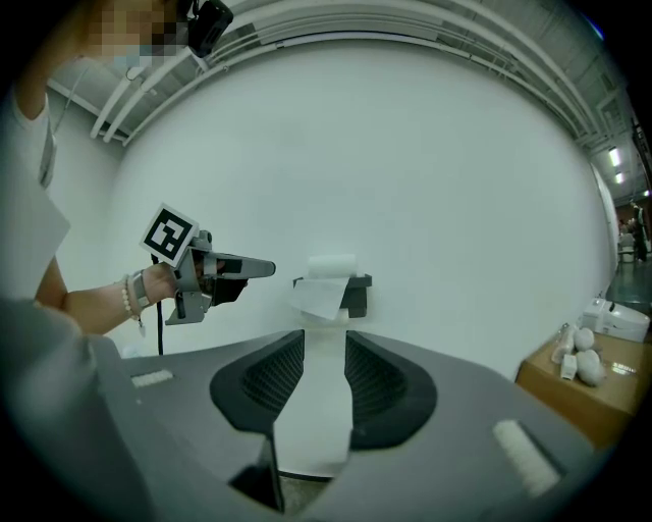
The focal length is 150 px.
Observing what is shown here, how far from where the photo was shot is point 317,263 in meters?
0.336

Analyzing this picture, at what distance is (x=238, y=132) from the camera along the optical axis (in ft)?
1.527

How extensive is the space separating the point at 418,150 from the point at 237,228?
621 mm

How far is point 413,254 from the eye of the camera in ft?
1.226

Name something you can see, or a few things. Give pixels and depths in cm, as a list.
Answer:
- loose sheet [318,297]: 29.3 cm

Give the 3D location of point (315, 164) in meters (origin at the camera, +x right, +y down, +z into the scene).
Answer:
(-0.029, -0.277, 0.419)

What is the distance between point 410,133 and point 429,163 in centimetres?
13.2

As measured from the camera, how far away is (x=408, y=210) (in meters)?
0.382

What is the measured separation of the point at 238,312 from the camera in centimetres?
41.7

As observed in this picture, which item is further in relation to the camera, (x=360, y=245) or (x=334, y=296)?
(x=360, y=245)

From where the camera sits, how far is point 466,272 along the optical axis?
0.351 metres

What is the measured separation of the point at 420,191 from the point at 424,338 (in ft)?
1.367

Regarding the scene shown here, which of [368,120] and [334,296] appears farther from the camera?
[368,120]

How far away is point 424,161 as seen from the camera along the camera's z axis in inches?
15.10

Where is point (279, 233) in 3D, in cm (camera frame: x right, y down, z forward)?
(-12.7, -6.4, 41.6)

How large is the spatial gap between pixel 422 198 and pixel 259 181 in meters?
0.492

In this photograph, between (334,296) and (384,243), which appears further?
(384,243)

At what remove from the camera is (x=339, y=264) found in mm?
330
